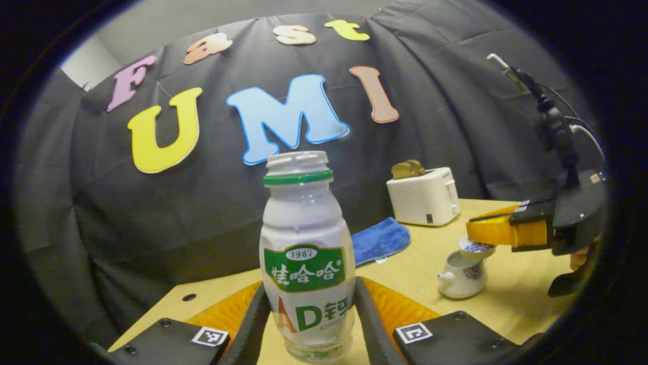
Question: Are the camera and the point at 364,209 separated by more than 2 m? Write 1 for yes and 0 for no.
Answer: 0

Question: At what distance from the camera does the point at 198,116 appear? Reply in plain English.
Answer: Somewhere near 0.593 m.

Question: Report the point-to-point distance between the point at 149,173 and the point at 206,279. Reply in plain English.
Answer: Close to 0.496 m.

Question: Report the depth value at the point at 149,173. Reply in plain English.
Answer: Somewhere near 0.523 m.

Question: What's the range from the camera to the point at 225,108? Reply in plain English.
Answer: Around 0.620 m.

Question: Let me know the depth of the point at 309,141. Reply in plain English.
Answer: That's 0.671 m.

